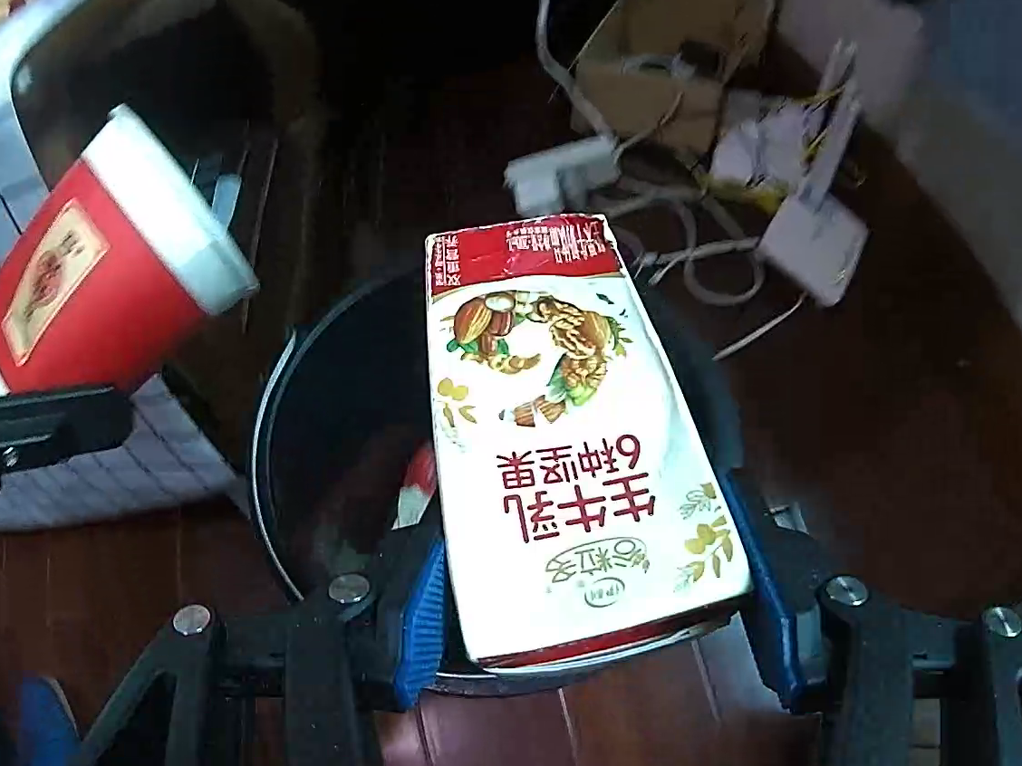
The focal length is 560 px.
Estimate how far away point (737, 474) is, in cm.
10.4
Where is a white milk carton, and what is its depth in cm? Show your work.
Pixel: (564, 430)
Edge pixels: (436, 462), (686, 404)
Size in pixels = √((686 - 436)² + (462 - 404)²) = 257 px
Physical size ≈ 5.0 cm
Depth = focal length · physical size / size in pixels = 560 · 5.0 / 257 = 10.9 cm
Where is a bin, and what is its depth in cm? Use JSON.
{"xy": [317, 402], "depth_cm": 29.3}
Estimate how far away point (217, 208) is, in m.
0.556
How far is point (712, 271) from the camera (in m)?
0.622
